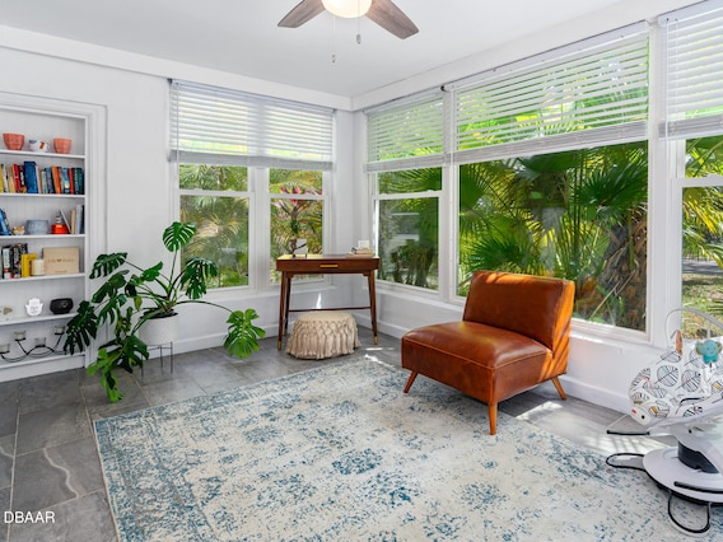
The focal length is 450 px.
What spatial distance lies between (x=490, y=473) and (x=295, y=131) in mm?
3805

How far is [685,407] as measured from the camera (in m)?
1.88

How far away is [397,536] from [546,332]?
1.66 metres

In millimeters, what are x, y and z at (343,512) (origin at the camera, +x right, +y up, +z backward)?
(-77, -1006, -1867)

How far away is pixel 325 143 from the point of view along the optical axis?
499 cm

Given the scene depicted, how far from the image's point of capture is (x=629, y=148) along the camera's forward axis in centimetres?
292

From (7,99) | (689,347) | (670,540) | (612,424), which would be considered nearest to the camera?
(670,540)

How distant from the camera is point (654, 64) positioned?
2.72 meters

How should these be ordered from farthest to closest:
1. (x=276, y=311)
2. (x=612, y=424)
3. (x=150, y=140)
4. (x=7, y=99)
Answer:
(x=276, y=311) → (x=150, y=140) → (x=7, y=99) → (x=612, y=424)

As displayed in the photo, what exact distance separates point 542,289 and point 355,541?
1961mm

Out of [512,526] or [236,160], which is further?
[236,160]

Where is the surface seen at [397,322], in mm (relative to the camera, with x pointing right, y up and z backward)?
(377, -536, -4661)

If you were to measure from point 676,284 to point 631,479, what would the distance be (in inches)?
49.2

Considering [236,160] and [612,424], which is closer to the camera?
[612,424]

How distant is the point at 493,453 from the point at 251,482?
1.22 meters

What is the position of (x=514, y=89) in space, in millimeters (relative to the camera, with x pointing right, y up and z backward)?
(1196, 1415, -3496)

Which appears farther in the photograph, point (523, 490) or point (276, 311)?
point (276, 311)

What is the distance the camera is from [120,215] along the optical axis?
12.2 ft

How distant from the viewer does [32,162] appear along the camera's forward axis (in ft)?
11.3

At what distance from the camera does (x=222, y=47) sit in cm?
356

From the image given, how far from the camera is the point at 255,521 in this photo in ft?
5.94

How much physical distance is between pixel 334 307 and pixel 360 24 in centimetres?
295

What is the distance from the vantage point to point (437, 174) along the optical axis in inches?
170
